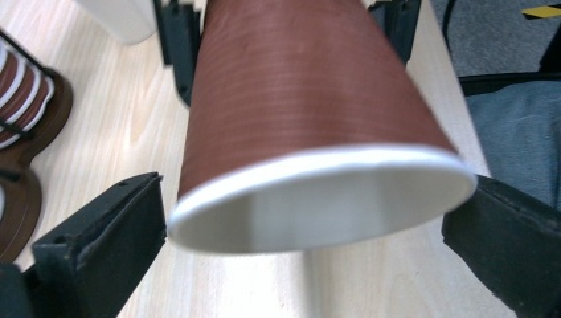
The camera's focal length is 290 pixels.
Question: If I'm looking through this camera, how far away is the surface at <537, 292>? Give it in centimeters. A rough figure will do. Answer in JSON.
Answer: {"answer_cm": 6}

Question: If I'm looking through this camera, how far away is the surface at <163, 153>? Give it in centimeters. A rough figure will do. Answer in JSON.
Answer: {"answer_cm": 23}

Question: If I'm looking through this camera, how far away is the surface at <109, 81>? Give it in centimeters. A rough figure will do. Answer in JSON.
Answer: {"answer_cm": 27}

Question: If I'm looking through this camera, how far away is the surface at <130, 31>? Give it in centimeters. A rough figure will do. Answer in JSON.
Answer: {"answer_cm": 27}

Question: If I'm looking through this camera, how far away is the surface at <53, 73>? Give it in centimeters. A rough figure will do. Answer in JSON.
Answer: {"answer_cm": 27}

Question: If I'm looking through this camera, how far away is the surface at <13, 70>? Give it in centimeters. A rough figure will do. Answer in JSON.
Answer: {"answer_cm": 23}

